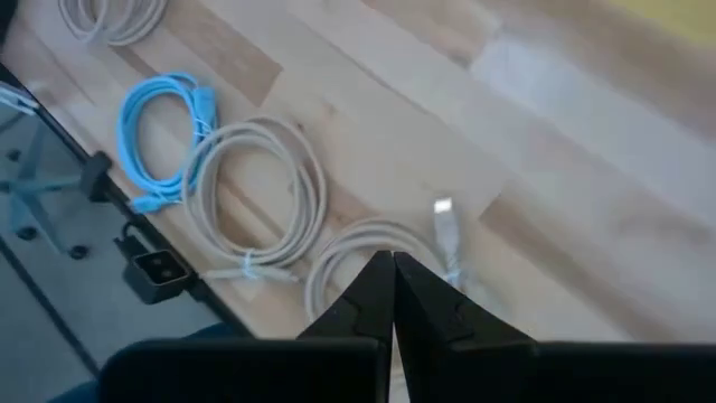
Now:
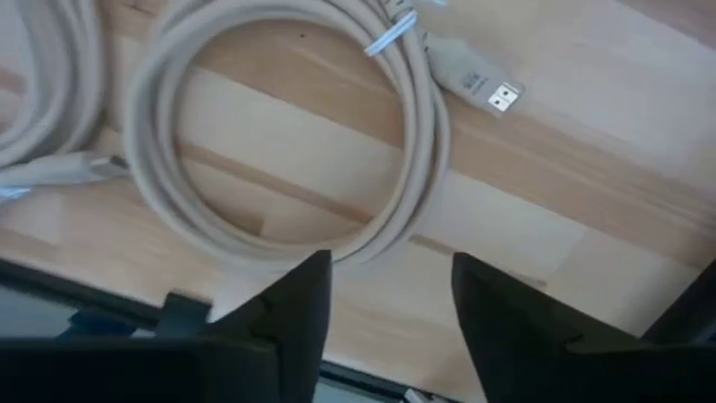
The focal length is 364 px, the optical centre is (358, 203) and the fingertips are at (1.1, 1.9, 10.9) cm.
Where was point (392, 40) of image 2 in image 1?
[446, 279]
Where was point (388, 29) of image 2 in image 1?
[446, 273]
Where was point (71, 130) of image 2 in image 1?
[289, 258]
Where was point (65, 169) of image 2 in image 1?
[279, 275]
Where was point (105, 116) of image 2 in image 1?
[303, 256]
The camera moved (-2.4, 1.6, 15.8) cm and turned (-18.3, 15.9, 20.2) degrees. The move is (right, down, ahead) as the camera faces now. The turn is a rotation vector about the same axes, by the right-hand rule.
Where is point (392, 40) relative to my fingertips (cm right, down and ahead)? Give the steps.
Match in image 1: (446, 279)
Lens distortion: small
Without the rotation = (446, 279) rotated by (18.3, -15.9, -20.2) degrees = (344, 146)
Parallax in y = 146 − 40 = 106 px
Pixels from centre = 146 − 203 = -57 px
Depth = (focal length × move down − pixels from centre × move ahead) / parallax = (364 × 1.6 − (-57) × 15.8) / 106 = (582.4 − (-900.6)) / 106 = 1483 / 106 = 14.0 cm
Right of the camera = (x − centre x) × depth / focal length = (392 − 358) × 14.0 / 364 = 1.3 cm
Down from the camera = (y − centre y) × depth / focal length = (40 − 203) × 14.0 / 364 = -6.3 cm
Offset = (right, down, depth) − fingertips = (1.3, -6.3, 14.0) − (1.1, 1.9, 10.9) = (0.2, -8.2, 3.1) cm
Is that point where the fingertips would close? no
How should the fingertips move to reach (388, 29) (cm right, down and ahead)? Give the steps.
Match in image 1: (446, 273)
Lens distortion: small
Without the rotation = (446, 273) rotated by (18.3, -15.9, -20.2) degrees = (342, 141)
Parallax in y = 141 − 29 = 112 px
Pixels from centre = 141 − 203 = -62 px
Depth = (focal length × move down − pixels from centre × move ahead) / parallax = (364 × 1.6 − (-62) × 15.8) / 112 = (582.4 − (-979.6)) / 112 = 1562 / 112 = 13.9 cm
Right of the camera = (x − centre x) × depth / focal length = (388 − 358) × 13.9 / 364 = 1.1 cm
Down from the camera = (y − centre y) × depth / focal length = (29 − 203) × 13.9 / 364 = -6.6 cm
Offset = (right, down, depth) − fingertips = (1.1, -6.6, 13.9) − (1.1, 1.9, 10.9) = (0.0, -8.5, 3.0) cm
Is that point where the fingertips would close? no
